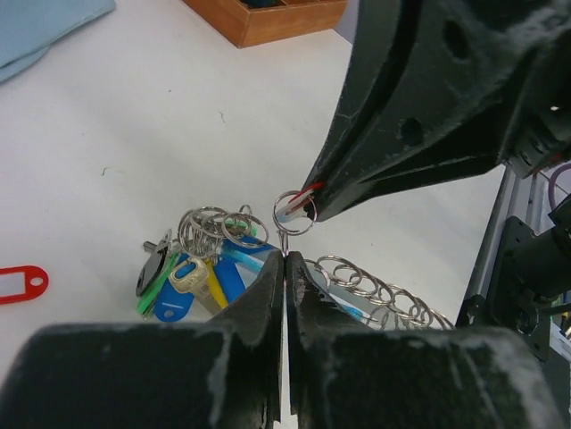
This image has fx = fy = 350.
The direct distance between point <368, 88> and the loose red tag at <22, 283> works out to 22 centimetres.
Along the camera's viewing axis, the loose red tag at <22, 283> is 20 centimetres out.
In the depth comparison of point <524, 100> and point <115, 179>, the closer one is point <524, 100>.
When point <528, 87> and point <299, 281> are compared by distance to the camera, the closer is point <528, 87>.
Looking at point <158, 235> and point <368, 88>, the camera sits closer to point <368, 88>.
